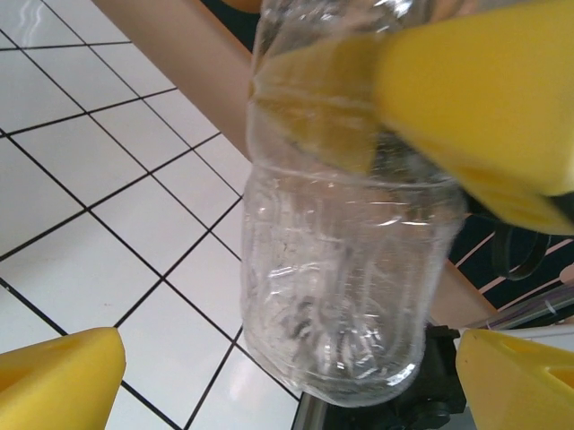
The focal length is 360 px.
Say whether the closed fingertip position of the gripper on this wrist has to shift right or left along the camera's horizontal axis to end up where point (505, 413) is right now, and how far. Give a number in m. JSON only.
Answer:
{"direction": "right", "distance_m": 0.046}

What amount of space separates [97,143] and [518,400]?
0.438m

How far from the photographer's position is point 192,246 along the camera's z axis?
0.409m

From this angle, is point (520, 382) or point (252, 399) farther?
point (252, 399)

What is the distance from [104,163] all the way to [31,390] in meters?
0.377

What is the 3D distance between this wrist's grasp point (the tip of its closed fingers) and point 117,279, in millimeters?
282

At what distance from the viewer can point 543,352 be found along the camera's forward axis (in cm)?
7.7

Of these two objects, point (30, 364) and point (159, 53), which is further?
point (159, 53)

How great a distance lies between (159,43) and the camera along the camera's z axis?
0.613 metres

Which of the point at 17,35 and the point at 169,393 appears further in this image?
the point at 17,35

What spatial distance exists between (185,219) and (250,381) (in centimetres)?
19.6

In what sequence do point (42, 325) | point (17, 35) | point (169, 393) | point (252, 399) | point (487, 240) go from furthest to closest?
1. point (487, 240)
2. point (17, 35)
3. point (252, 399)
4. point (169, 393)
5. point (42, 325)

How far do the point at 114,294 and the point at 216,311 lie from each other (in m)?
0.107

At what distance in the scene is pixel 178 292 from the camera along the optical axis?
0.363 metres

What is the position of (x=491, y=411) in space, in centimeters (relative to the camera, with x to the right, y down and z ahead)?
(4.8, 4.5, 8.1)

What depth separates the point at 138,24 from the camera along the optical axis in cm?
60.8

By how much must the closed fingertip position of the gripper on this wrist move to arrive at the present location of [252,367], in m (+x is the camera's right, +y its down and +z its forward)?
(-0.036, 0.124, 0.276)

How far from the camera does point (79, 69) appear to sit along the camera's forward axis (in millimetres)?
451

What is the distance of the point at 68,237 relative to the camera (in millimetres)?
317

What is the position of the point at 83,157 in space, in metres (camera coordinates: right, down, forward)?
(-0.216, -0.064, 0.378)

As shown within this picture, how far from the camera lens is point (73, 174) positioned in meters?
0.359

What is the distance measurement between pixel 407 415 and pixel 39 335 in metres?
0.330

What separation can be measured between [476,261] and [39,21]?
76.0 cm

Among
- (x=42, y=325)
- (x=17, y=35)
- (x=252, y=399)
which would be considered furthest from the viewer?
(x=17, y=35)

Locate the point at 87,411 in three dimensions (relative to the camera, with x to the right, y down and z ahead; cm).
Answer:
(-4.4, 4.3, 7.8)

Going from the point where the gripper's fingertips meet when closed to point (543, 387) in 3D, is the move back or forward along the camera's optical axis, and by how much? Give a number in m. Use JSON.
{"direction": "back", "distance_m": 0.028}

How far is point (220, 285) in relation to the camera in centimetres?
40.4
